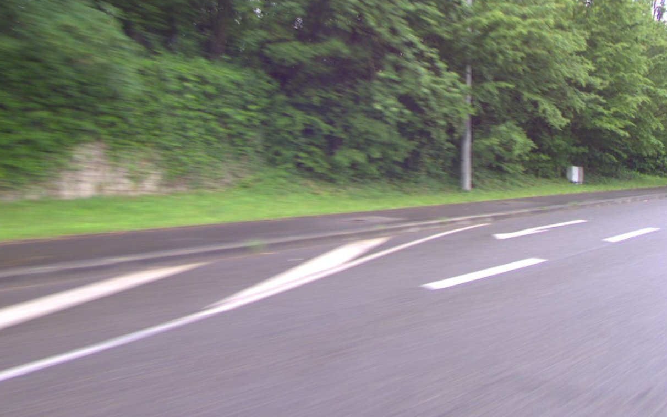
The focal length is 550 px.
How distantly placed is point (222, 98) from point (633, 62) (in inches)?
870

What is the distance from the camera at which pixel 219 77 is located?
16318 millimetres

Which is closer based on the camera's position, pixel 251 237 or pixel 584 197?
pixel 251 237

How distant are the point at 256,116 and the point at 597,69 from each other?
18.9m

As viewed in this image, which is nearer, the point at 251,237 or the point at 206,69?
the point at 251,237

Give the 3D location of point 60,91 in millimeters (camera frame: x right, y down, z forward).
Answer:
(-6996, -2882, 13379)

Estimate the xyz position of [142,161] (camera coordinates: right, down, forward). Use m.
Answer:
(-5.49, -1.29, 15.29)

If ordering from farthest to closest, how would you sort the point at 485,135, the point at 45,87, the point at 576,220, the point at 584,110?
the point at 584,110 → the point at 485,135 → the point at 576,220 → the point at 45,87

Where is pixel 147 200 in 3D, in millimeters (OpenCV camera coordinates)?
(-4738, -182, 13635)

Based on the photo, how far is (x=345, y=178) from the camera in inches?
748

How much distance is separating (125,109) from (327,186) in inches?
269

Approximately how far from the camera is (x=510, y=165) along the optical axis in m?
26.6

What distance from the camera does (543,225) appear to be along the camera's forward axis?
1302cm

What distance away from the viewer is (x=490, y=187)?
24.0m

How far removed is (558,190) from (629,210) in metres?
6.69

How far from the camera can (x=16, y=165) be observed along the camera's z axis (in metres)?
12.9

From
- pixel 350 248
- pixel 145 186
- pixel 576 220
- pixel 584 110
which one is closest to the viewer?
pixel 350 248

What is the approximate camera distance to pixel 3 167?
12.7 m

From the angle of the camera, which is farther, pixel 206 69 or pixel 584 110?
pixel 584 110

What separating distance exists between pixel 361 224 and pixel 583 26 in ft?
70.4

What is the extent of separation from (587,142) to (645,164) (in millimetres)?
13581

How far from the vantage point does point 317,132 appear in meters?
18.9

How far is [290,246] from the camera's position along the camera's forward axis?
30.8 feet
